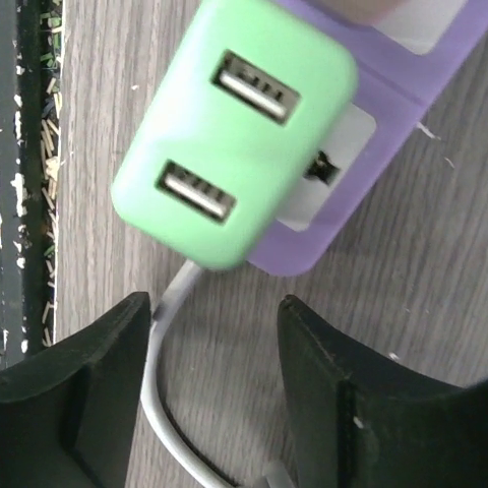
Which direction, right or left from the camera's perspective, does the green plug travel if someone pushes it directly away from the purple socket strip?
Left
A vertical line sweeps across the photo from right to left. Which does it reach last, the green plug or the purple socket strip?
The green plug
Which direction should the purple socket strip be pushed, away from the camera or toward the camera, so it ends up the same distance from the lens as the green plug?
Toward the camera
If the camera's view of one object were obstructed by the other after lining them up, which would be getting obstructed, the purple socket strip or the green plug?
The purple socket strip
